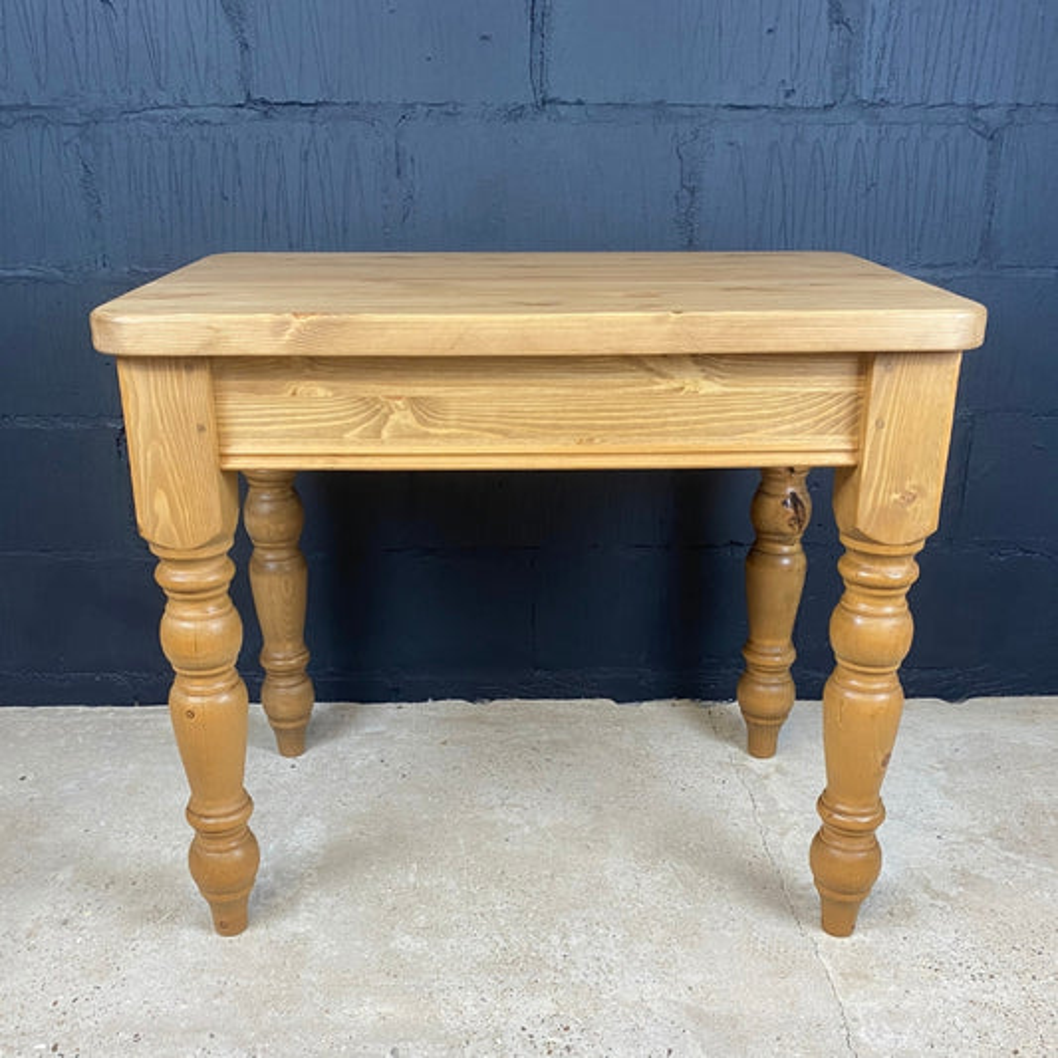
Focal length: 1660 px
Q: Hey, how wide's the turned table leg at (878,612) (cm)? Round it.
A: 8
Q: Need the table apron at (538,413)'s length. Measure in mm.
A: 699
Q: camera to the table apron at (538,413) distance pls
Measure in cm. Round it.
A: 180
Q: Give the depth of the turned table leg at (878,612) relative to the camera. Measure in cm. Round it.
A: 186
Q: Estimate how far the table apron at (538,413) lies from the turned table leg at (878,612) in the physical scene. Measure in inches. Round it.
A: 17
